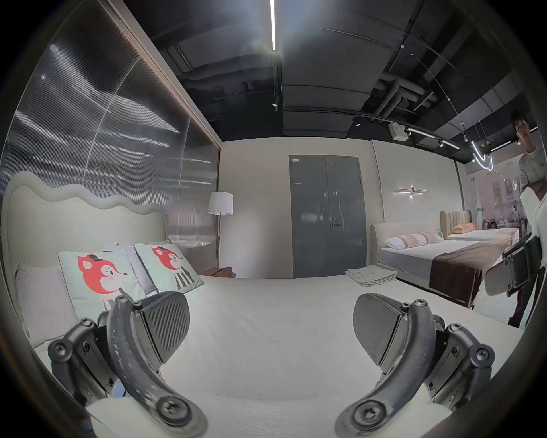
[request] Find the distance between pixel (275, 216) and pixel (171, 121). Answer in m. No need to be exact.
[reply] Approx. 2.2 metres
[request] What depth does the camera see pixel (320, 262) at, in m? No need to be exact.
[reply] Approx. 2.8 metres
[request] In three-dimensional space, how far apart are pixel (366, 206) and pixel (320, 262), in m? No need to be exact.
[reply] Approx. 1.4 metres
[request] Estimate how far from the lens pixel (230, 189) is. Answer in m. No need to be exact.
[reply] Approx. 3.0 metres
[request] farther from camera: pixel (275, 216) or pixel (153, 100)?
[reply] Pixel (275, 216)
[request] I need to know: is pixel (171, 121) over 3 metres from the camera?
[reply] No
